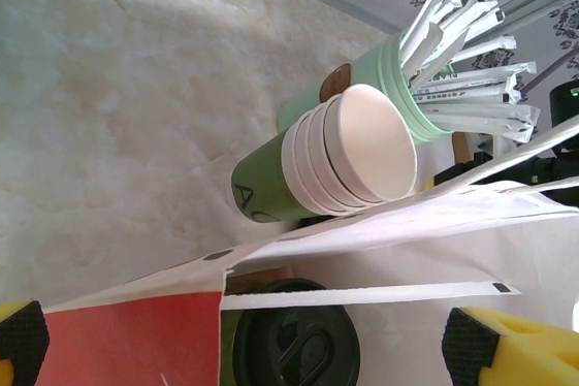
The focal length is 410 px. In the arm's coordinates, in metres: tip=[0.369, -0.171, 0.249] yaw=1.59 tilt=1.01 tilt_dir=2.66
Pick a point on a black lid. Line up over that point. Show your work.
Black lid: pixel (297, 358)
Going straight down, the gripper lands at: (28, 331)
Gap right in the picture ≈ 0.118 m
Gap up in the picture ≈ -0.013 m
Picture right, in the arm's axes = (cos(yaw), sin(yaw)) = (cos(1.59), sin(1.59)) = (-0.019, 1.000)
Picture up, in the arm's axes = (-sin(yaw), cos(yaw)) = (-1.000, -0.019)
Move = gap right × picture right + gap up × picture up = 0.118 × (-0.019, 1.000) + (-0.013) × (-1.000, -0.019) = (0.011, 0.118) m
New position = tip + move = (0.369, -0.171) + (0.011, 0.118) = (0.380, -0.053) m
Length of the move = √(0.011² + 0.118²) = 0.119 m
Lined up to begin with (within 0.02 m)? 0.119 ≥ 0.02, so no
